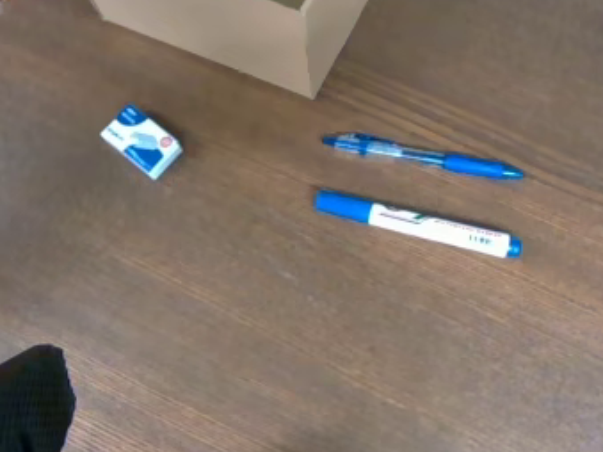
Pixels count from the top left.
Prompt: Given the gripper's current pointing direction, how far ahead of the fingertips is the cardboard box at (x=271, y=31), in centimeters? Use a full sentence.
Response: The forward distance from the fingertips along the approach axis to the cardboard box at (x=271, y=31) is 30.4 cm.

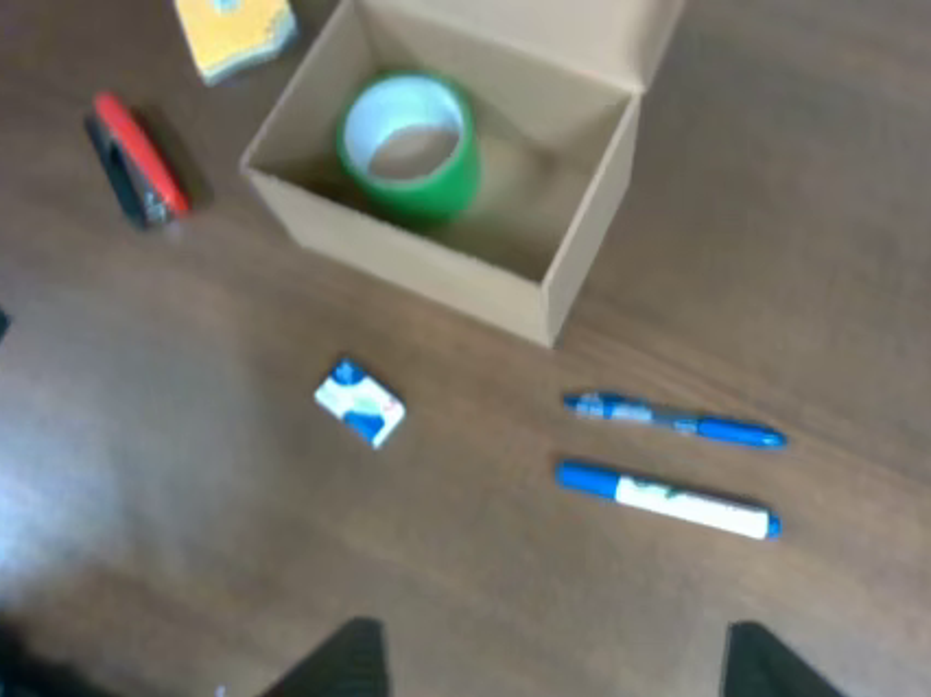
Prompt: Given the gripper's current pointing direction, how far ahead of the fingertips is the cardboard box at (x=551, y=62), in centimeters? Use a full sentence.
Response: The forward distance from the fingertips along the approach axis to the cardboard box at (x=551, y=62) is 38.4 cm.

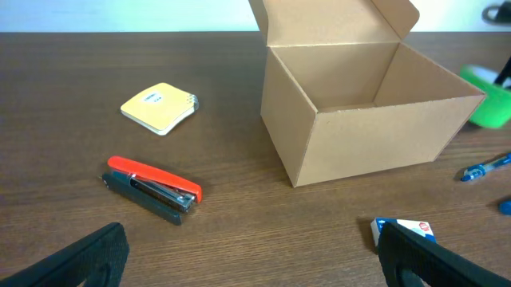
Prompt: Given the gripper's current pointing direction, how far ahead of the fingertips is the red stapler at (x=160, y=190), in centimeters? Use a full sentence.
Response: The forward distance from the fingertips along the approach axis to the red stapler at (x=160, y=190) is 13.3 cm.

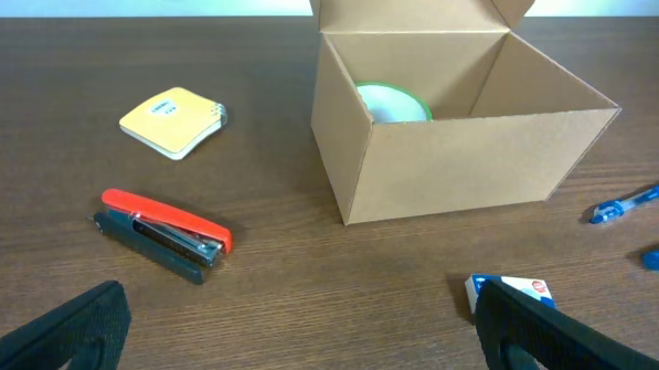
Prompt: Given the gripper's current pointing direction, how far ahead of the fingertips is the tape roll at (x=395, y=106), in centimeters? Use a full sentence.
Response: The forward distance from the fingertips along the approach axis to the tape roll at (x=395, y=106) is 26.9 cm.

